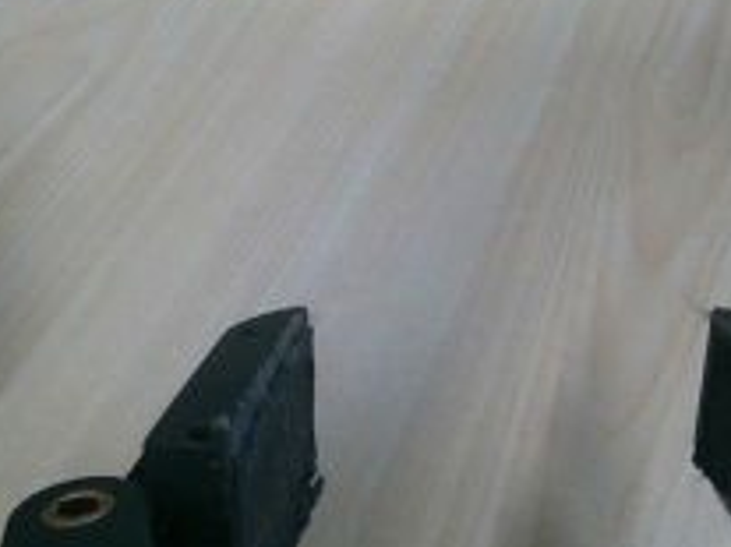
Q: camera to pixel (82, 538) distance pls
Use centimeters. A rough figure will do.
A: 6 cm
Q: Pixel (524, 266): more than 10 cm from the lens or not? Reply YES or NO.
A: YES
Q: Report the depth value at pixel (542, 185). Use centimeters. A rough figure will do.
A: 18 cm
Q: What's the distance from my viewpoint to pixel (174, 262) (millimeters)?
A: 179 mm
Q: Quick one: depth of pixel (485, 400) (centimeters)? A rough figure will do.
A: 15 cm
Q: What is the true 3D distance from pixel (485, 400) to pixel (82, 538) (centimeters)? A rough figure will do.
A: 10 cm
